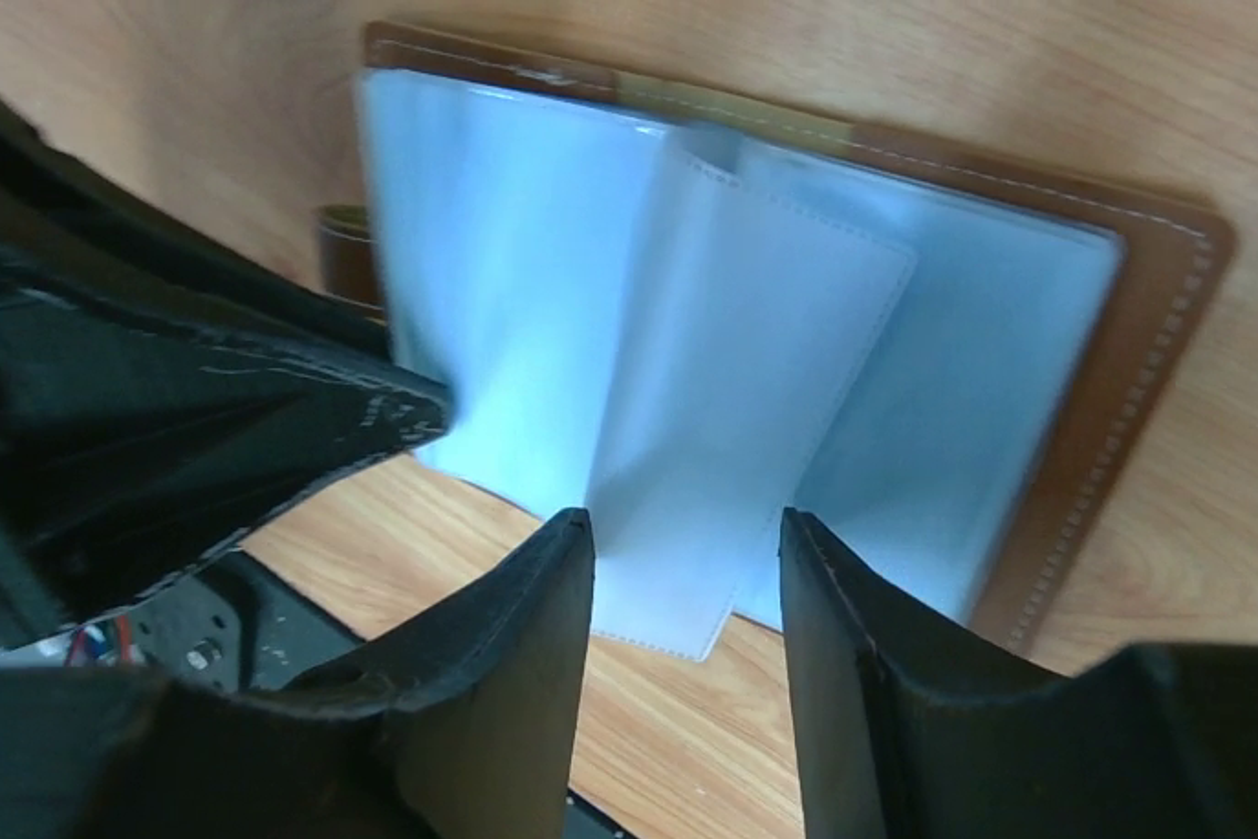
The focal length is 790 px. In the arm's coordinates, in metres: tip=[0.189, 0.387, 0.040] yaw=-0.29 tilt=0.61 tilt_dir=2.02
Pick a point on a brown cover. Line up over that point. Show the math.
Brown cover: pixel (1180, 242)
Going straight down, the gripper lands at: (679, 502)
Offset right in the image ≈ 0.077 m
Offset up in the image ≈ 0.055 m
Image right, in the arm's axes = (cos(yaw), sin(yaw)) = (cos(-0.29), sin(-0.29)) = (0.958, -0.286)
Image up, in the arm's axes = (-sin(yaw), cos(yaw)) = (0.286, 0.958)
Move = offset right × image right + offset up × image up = 0.077 × (0.958, -0.286) + 0.055 × (0.286, 0.958) = (0.089, 0.031) m
New position = tip + move = (0.189, 0.387) + (0.089, 0.031) = (0.278, 0.418) m
Distance to move = √(0.089² + 0.031²) = 0.094 m
Lined up before moving (within 0.02 m)? 0.094 ≥ 0.02, so no
